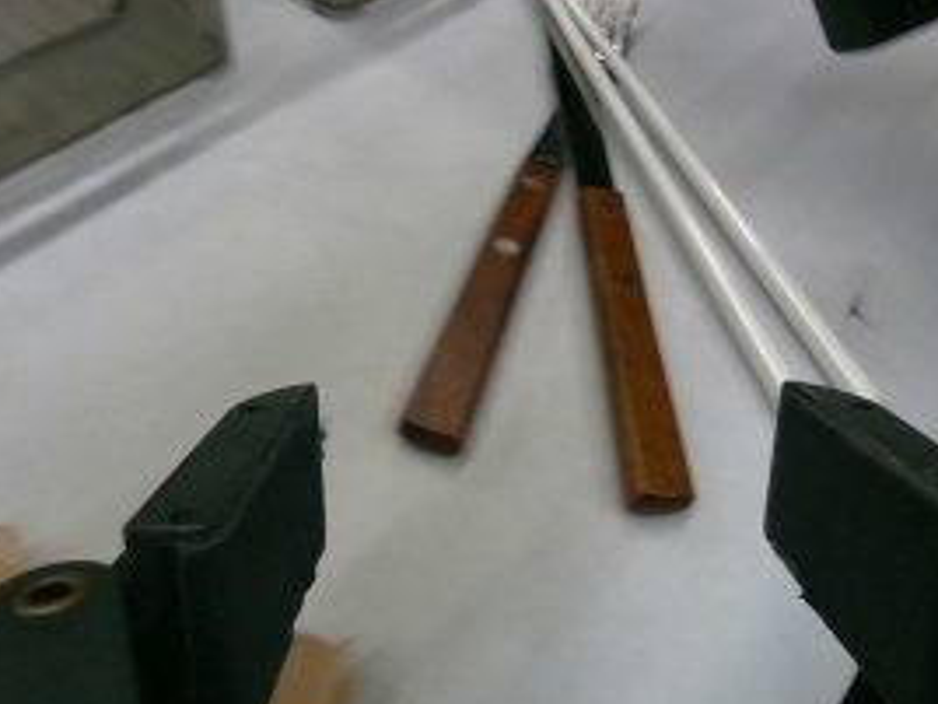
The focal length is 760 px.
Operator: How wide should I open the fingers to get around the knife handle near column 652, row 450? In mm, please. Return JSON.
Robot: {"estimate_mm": 14}
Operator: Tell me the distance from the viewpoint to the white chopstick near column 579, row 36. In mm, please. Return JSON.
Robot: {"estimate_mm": 264}
